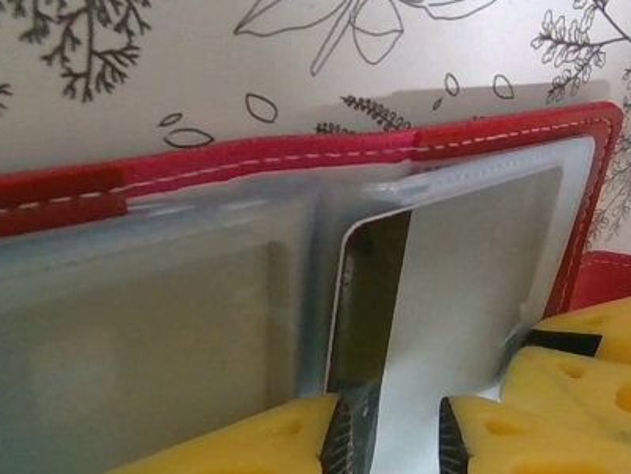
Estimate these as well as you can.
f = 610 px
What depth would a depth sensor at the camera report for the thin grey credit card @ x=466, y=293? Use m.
0.106 metres
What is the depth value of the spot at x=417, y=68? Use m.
0.093 metres
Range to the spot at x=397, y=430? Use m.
0.111 metres
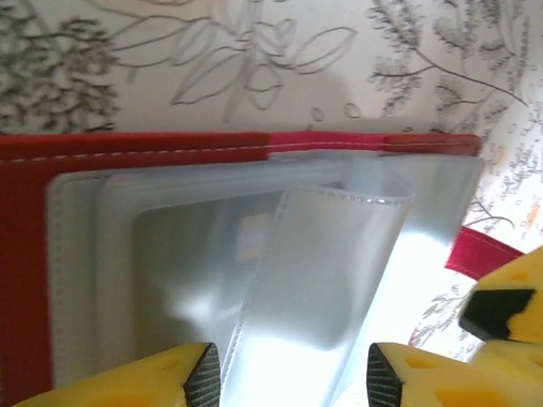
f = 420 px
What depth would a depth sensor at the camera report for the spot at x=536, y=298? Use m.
0.108 metres
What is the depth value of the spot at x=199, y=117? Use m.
0.086 metres
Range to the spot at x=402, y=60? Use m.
0.118 metres
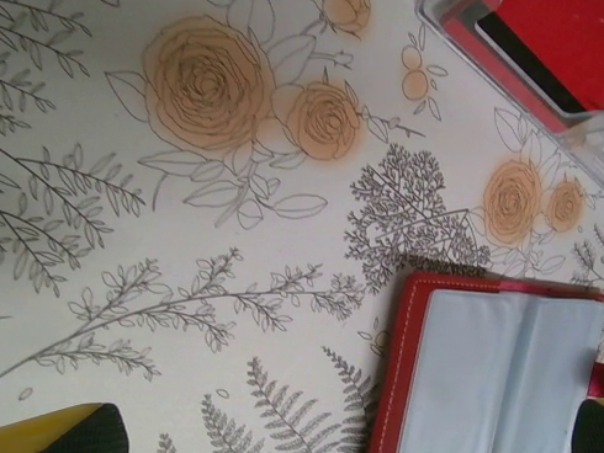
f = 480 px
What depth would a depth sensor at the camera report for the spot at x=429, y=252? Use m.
0.200 metres
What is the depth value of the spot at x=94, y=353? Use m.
0.146 metres
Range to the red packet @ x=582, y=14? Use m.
0.164 metres
